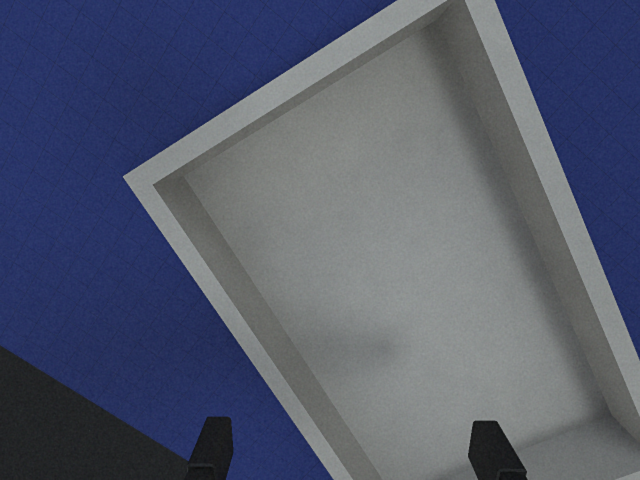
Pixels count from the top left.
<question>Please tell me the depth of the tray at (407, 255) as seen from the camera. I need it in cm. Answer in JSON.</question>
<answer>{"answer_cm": 16.7}</answer>
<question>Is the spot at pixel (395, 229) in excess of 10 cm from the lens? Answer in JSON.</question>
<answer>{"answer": true}</answer>
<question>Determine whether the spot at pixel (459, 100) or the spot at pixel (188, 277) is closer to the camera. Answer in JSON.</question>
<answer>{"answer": "spot at pixel (459, 100)"}</answer>
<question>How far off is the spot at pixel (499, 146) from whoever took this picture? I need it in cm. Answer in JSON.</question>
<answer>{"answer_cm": 14.6}</answer>
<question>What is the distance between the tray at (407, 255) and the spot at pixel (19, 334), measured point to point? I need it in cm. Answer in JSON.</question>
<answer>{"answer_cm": 20.1}</answer>
